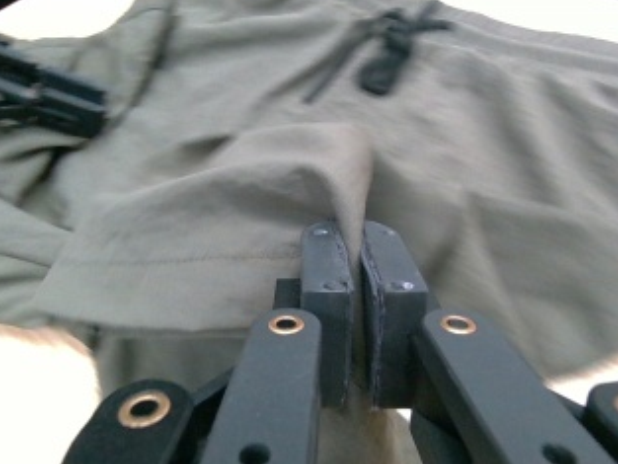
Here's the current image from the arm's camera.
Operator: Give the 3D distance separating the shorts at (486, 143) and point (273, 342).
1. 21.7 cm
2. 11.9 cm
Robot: 1
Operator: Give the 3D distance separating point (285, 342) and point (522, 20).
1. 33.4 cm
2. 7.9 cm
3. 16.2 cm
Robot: 1
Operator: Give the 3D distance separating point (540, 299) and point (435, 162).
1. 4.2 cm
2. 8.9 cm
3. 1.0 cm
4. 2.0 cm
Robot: 2
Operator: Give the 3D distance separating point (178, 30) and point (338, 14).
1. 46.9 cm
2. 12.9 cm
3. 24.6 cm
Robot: 2
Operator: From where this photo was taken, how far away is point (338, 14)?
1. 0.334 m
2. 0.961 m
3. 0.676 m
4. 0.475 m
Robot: 1
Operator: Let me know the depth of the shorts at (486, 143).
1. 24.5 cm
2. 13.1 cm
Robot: 1
